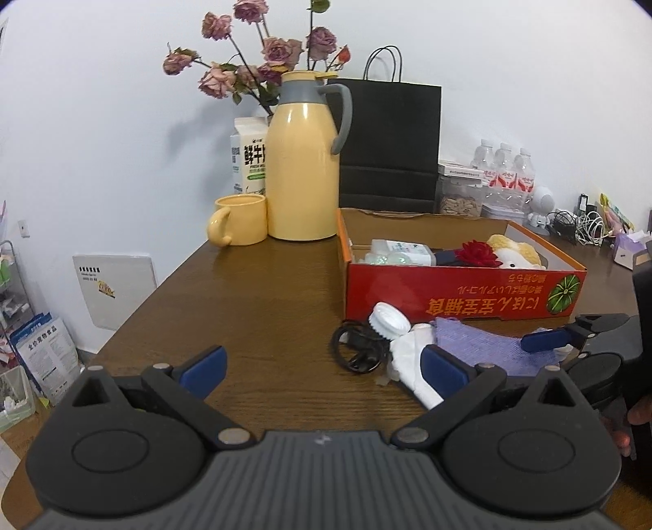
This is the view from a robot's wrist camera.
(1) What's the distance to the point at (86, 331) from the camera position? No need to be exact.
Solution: Around 42in
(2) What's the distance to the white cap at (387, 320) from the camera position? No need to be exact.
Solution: Around 11in
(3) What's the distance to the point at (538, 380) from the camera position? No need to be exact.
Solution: Around 3in
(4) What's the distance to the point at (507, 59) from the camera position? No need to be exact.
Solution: Around 22in
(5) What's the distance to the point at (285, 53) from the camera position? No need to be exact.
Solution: Around 18in
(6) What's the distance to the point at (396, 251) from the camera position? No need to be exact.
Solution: Around 15in
